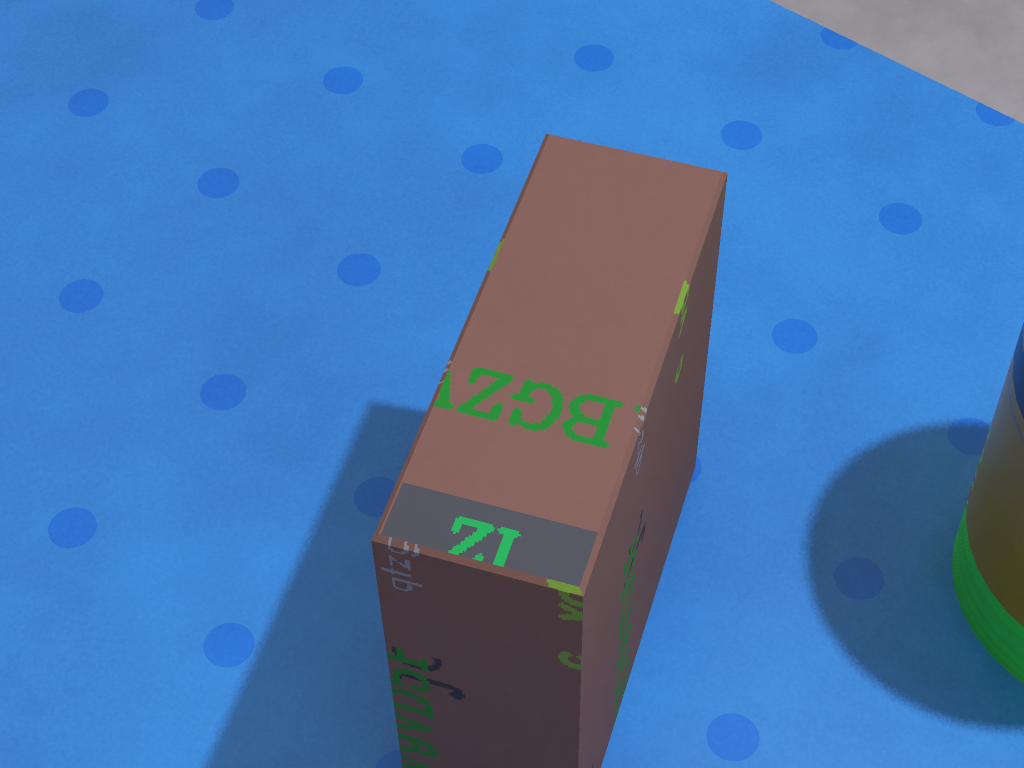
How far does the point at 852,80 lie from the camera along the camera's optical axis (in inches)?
16.45

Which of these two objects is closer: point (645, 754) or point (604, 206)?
point (604, 206)

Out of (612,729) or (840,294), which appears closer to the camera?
(612,729)

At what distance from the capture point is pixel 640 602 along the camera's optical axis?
12.38 inches

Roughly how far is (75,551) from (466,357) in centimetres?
11.3

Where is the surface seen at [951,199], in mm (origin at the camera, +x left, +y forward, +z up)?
(-93, 395, 39)

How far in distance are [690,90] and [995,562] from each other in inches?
5.77

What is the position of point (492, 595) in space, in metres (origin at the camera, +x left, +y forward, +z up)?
(0.003, 0.251, -0.028)

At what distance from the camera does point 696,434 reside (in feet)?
1.12

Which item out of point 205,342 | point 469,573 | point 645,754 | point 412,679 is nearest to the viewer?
point 469,573

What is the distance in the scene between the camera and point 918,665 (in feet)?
1.07

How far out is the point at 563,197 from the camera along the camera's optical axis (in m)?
0.29

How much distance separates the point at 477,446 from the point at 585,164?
56 millimetres

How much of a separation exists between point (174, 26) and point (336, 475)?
135mm

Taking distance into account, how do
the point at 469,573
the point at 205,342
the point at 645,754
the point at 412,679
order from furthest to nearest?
the point at 205,342 > the point at 645,754 > the point at 412,679 > the point at 469,573

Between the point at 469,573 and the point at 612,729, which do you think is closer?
the point at 469,573

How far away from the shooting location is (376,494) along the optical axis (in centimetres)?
35.1

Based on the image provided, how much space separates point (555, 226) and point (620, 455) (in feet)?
0.14

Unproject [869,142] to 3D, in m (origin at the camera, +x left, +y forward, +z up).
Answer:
(-0.078, 0.406, 0.053)

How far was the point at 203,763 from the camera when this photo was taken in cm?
31.8

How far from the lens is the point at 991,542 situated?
31.3 centimetres

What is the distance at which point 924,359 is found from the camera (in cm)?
36.9
